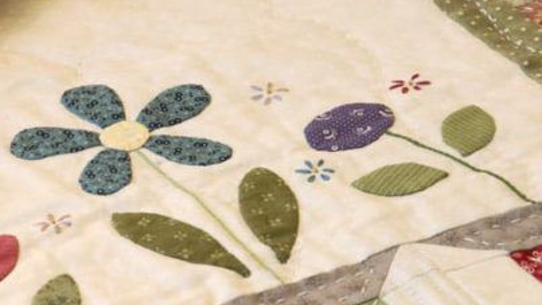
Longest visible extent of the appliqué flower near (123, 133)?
8.1 centimetres
